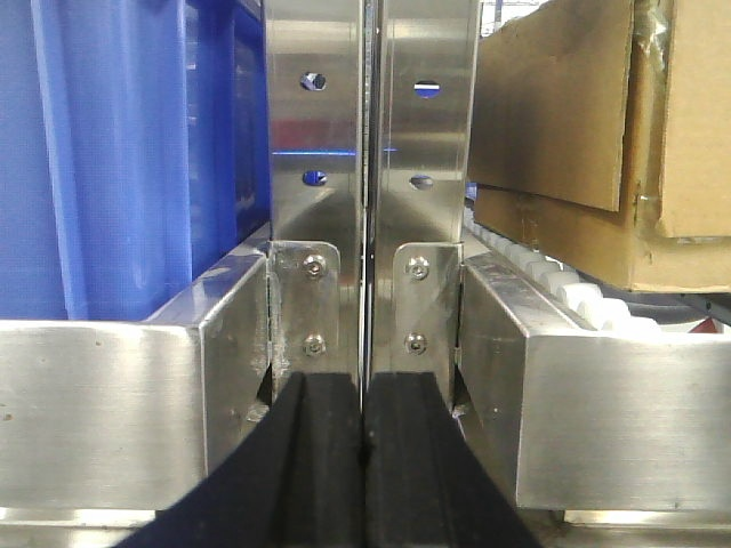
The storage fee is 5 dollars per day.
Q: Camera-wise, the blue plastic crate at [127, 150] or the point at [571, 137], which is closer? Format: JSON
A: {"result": "blue plastic crate"}
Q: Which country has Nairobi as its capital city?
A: Kenya
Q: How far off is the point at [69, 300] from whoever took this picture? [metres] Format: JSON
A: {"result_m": 0.219}
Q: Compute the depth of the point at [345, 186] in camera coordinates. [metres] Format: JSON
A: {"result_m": 0.294}
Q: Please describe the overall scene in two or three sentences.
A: The scene shows a shiny metal rack structure with two upright posts side by side in the centre, fastened with bolts. Blue plastic stands on the left, and brown cardboard rests beside a row of white rollers on the right. Dark gripper parts extend into view from the bottom.
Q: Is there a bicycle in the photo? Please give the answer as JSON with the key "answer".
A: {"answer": "no"}
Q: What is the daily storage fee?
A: The daily storage fee is 5 dollars.
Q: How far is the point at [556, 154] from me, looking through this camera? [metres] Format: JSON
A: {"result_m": 0.348}
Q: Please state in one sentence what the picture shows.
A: The picture shows a metal rack with blue plastic on its left side and brown cardboard on its right, seen from behind a dark gripper.
